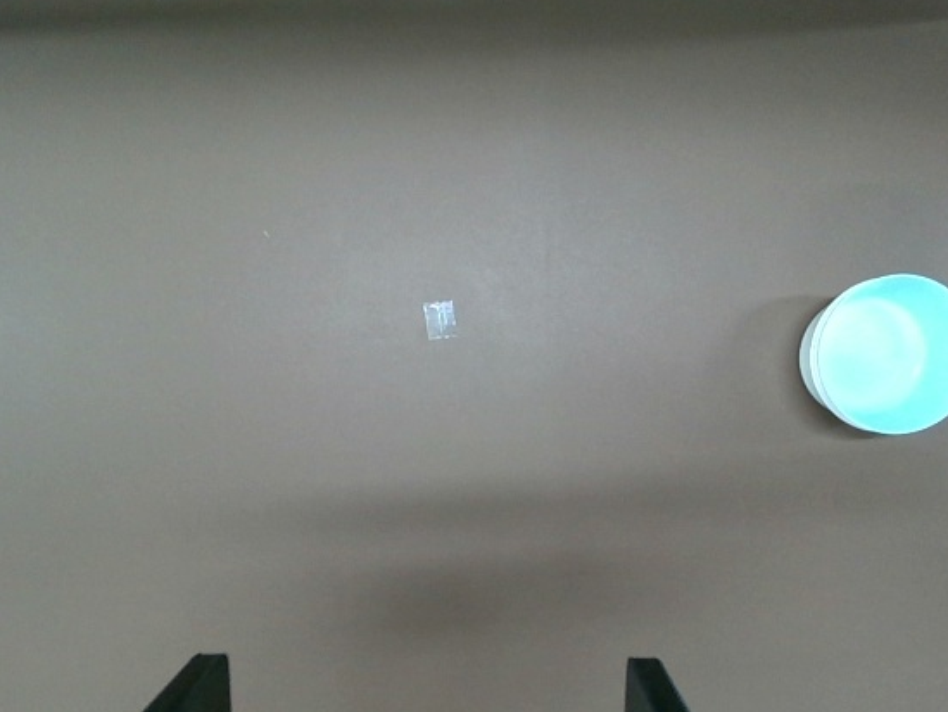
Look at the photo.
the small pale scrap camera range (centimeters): 55.3
